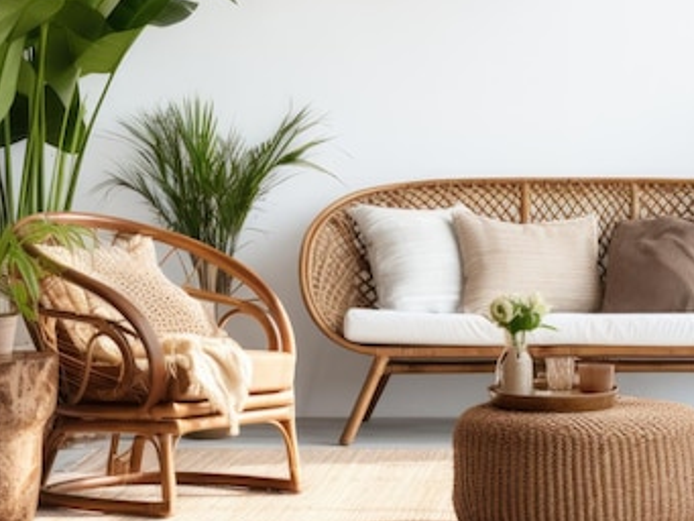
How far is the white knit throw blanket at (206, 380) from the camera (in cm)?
516.0
